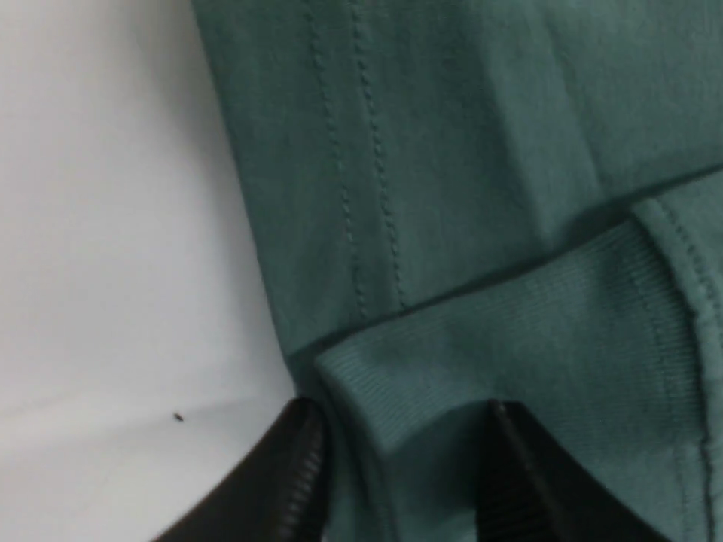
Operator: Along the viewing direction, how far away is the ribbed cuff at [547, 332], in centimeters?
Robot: It's 10.1cm away.
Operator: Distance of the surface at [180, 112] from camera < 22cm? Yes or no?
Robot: yes
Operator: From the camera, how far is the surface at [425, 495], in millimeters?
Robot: Maybe 108mm.
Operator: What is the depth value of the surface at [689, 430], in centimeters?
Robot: Close to 9.9cm.
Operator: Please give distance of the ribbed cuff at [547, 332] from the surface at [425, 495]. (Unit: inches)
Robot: I get 1.3in.
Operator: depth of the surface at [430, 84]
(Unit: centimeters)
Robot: 9.9cm or so.
